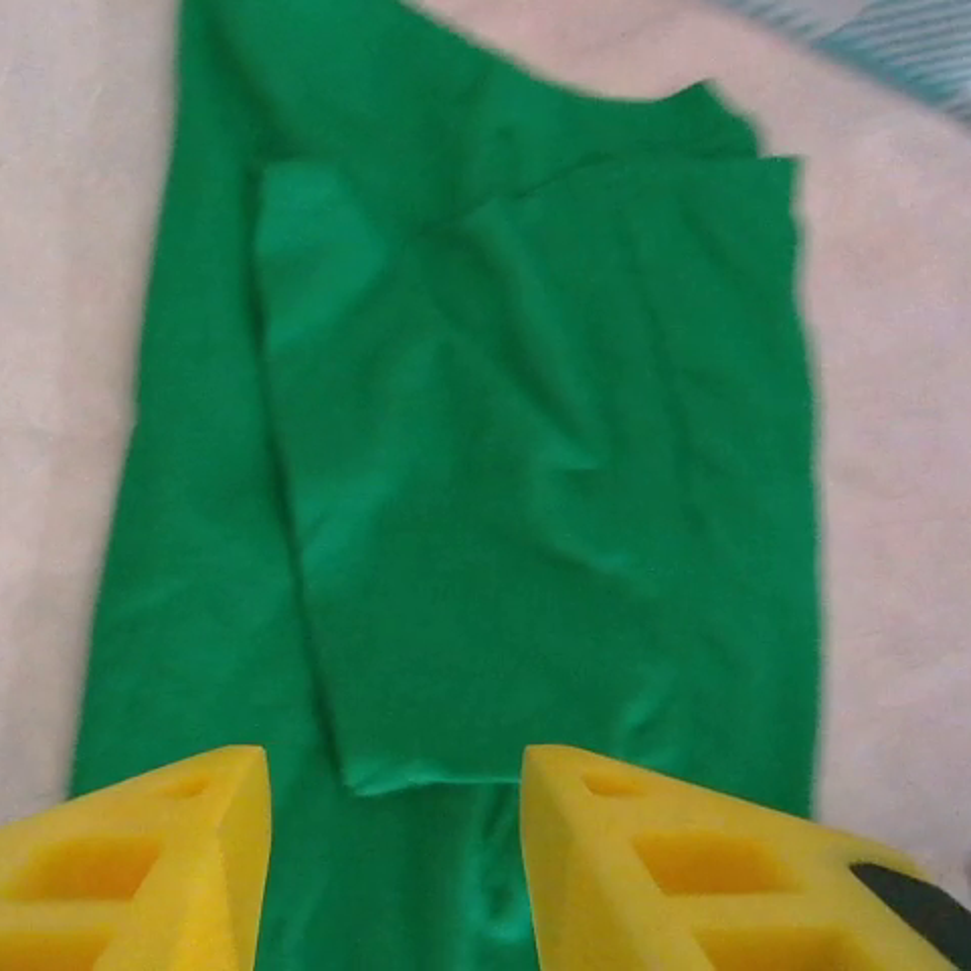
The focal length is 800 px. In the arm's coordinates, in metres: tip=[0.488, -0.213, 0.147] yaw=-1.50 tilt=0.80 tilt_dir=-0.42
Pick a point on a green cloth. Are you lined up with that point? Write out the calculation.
Green cloth: pixel (466, 500)
Spot straight below the gripper: (190, 729)
Offset right in the image: about 0.077 m
Offset up in the image: about 0.063 m
Image right, in the arm's axes = (cos(yaw), sin(yaw)) = (cos(-1.50), sin(-1.50)) = (0.071, -0.997)
Image up, in the arm's axes = (-sin(yaw), cos(yaw)) = (0.997, 0.071)
Move = offset right * image right + offset up * image up = 0.077 * (0.071, -0.997) + 0.063 * (0.997, 0.071) = (0.068, -0.072) m
Target = tip + move = (0.488, -0.213) + (0.068, -0.072) = (0.556, -0.285) m
Length of the move = sqrt(0.068^2 + (-0.072)^2) = 0.099 m
Lined up (within 0.02 m)? 0.099 >= 0.02, so no
